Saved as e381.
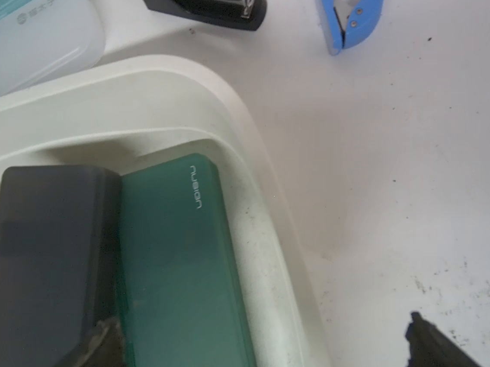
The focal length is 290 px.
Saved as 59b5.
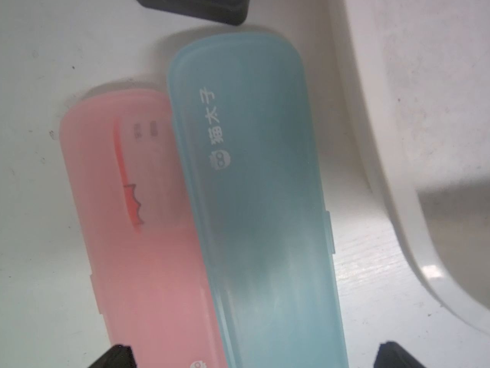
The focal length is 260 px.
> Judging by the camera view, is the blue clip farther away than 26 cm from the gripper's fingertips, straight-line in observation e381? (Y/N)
N
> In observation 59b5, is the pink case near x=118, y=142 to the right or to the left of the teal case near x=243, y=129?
left
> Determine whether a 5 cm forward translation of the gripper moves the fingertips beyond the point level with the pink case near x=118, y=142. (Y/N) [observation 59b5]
N
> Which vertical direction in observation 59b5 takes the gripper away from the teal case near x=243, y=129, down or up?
down
